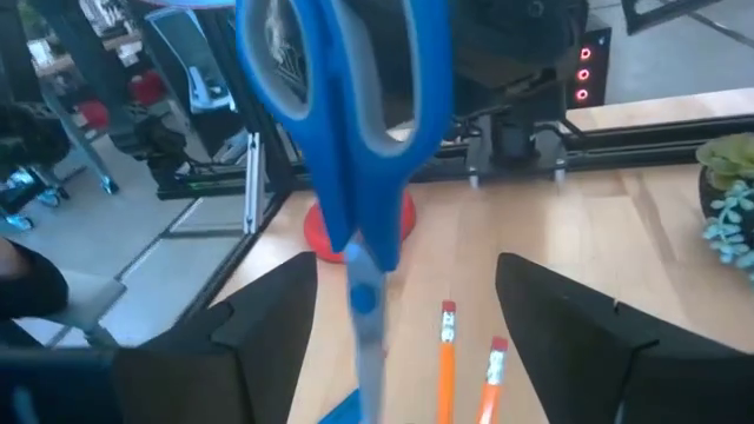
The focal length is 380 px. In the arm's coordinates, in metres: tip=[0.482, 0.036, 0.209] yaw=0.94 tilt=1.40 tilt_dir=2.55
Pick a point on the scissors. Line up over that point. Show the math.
Scissors: pixel (343, 118)
Spot straight below the gripper: (413, 275)
Error right in the image ≈ -0.009 m
Error up in the image ≈ 0.013 m
Image right, in the arm's axes = (cos(yaw), sin(yaw)) = (cos(0.94), sin(0.94)) = (0.590, 0.808)
Image up, in the arm's axes = (-sin(yaw), cos(yaw)) = (-0.808, 0.590)
Move = error right × image right + error up × image up = -0.009 × (0.590, 0.808) + 0.013 × (-0.808, 0.590) = (-0.016, 0.000) m
Target = tip + move = (0.482, 0.036) + (-0.016, 0.000) = (0.466, 0.036) m
Distance to move = √((-0.016)² + 0.000²) = 0.016 m
Lined up before moving (within 0.02 m)? 0.016 < 0.02, so yes
